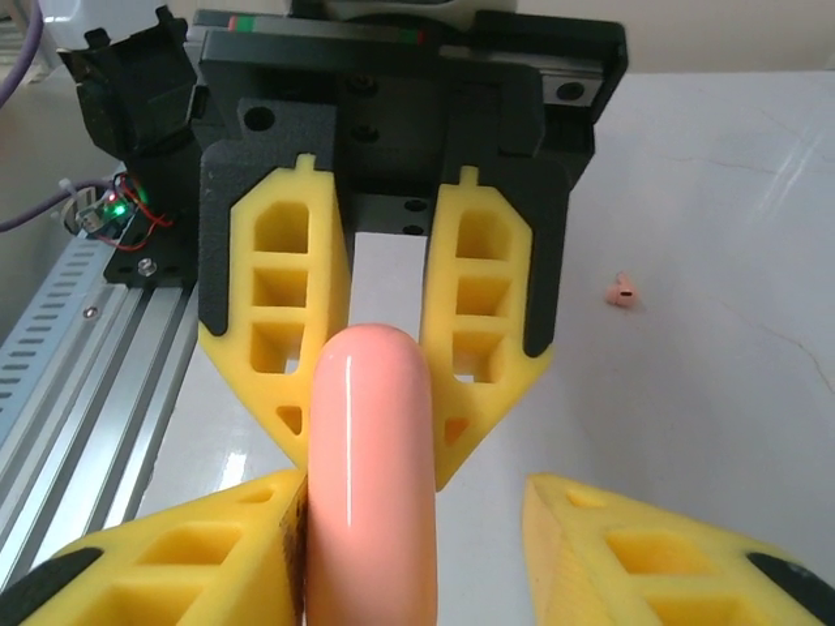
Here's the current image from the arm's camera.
Is the small pink earbud at x=621, y=291 inside 20 centimetres of the manipulator's finger tips? Return a boolean.
=> false
